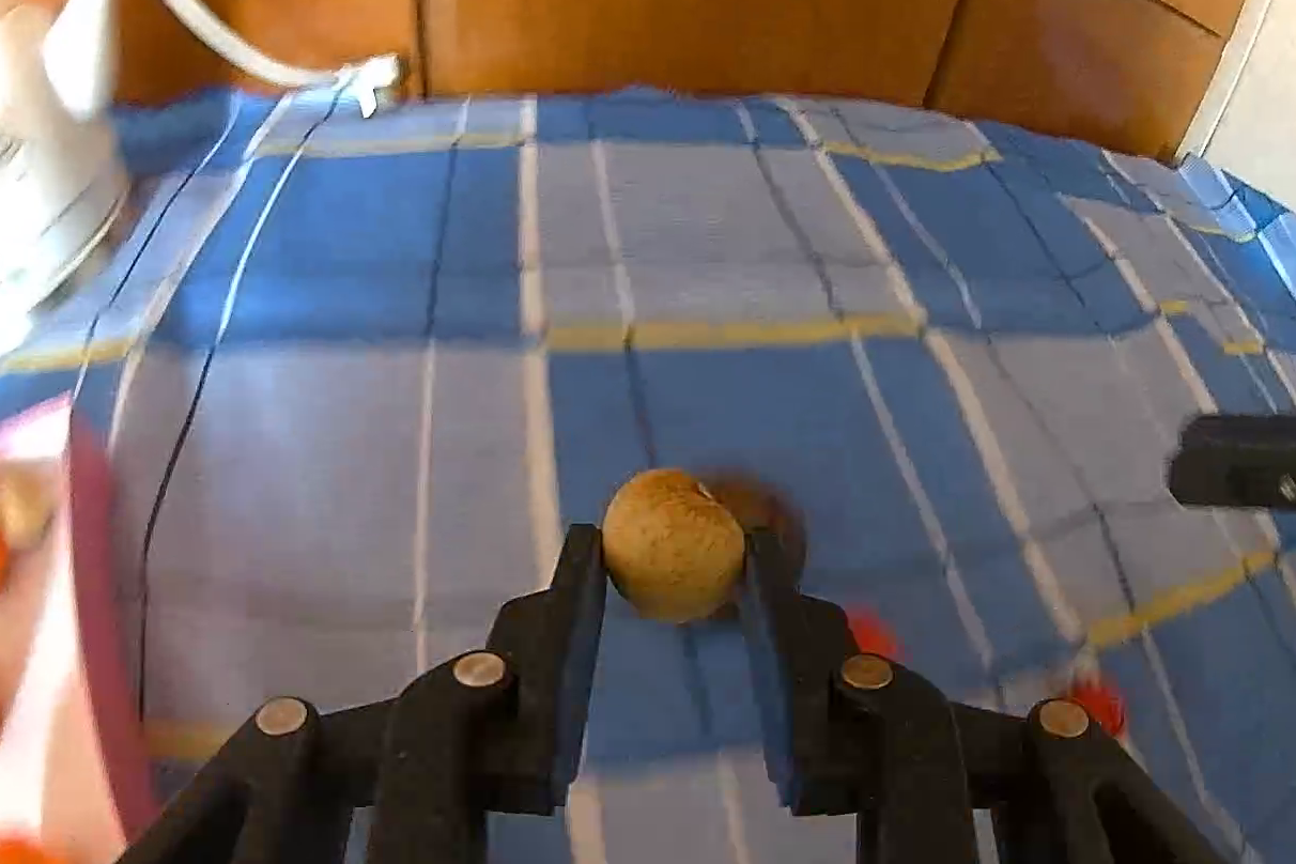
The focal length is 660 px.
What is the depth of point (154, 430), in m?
0.188
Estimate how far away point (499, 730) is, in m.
0.069
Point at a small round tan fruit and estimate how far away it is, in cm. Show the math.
Pixel: (670, 541)
Edges: (615, 495), (726, 601)
Size in pixels = sqrt((726 - 615)^2 + (601 - 495)^2) = 153 px
Real size: about 2.7 cm
Depth = focal length * real size / size in pixels = 660 * 2.7 / 153 = 11.6 cm
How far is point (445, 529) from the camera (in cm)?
19.3
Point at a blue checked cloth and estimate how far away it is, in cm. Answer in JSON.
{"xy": [361, 357], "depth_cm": 23.1}
